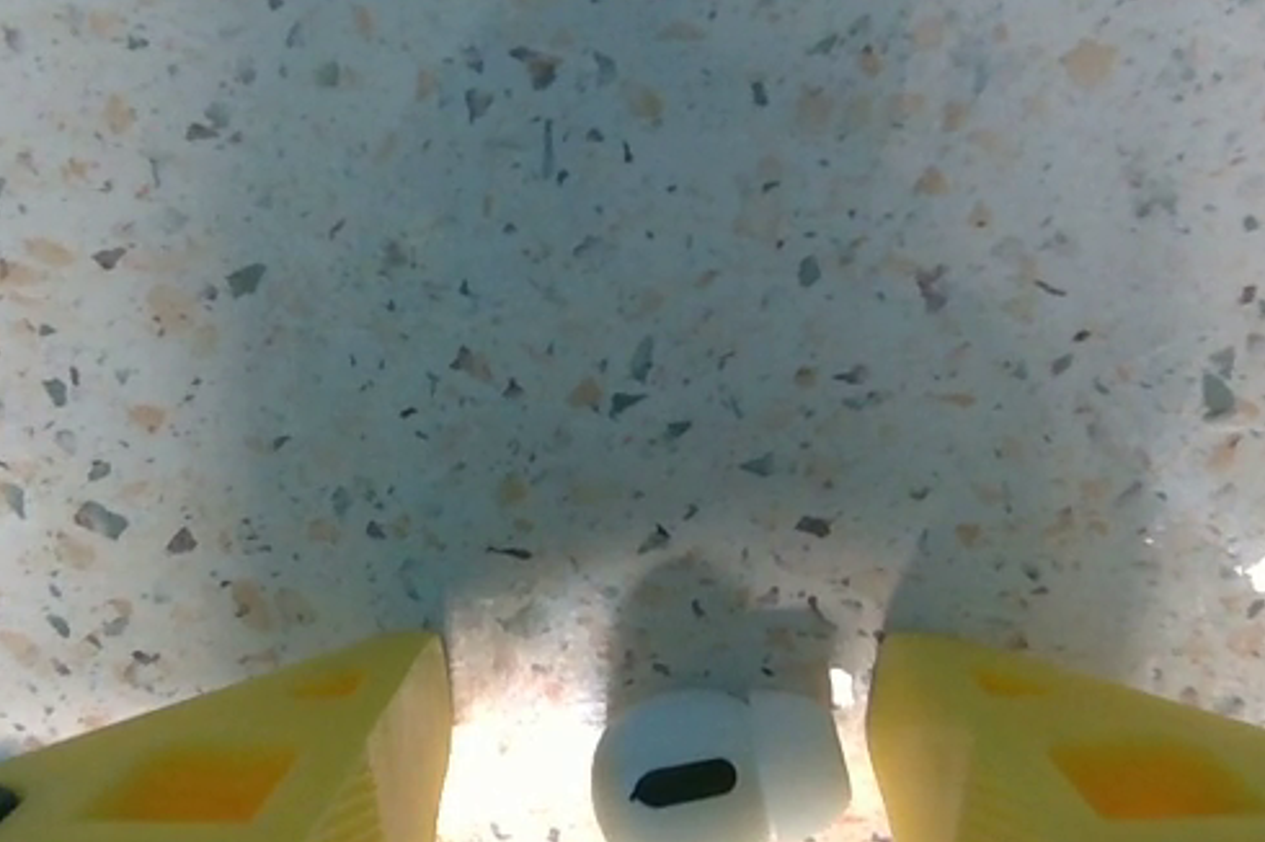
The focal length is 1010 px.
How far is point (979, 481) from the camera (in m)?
0.086
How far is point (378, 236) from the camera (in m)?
0.083
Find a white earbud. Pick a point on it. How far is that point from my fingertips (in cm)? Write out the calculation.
Where the fingertips would meet: pixel (664, 683), depth ~ 9.3 cm
White earbud: pixel (711, 789), depth ~ 8.1 cm
Forward = object depth - fingertip depth = 8.1 - 9.3 = -1.2 cm
Right of the fingertips ~ 0.4 cm
Down from the fingertips ~ 0.4 cm
Total distance = sqrt(forward**2 + right**2 + down**2) = sqrt((-1.2)**2 + 0.4**2 + 0.4**2) = 1.3 cm
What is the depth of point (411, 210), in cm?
8.2
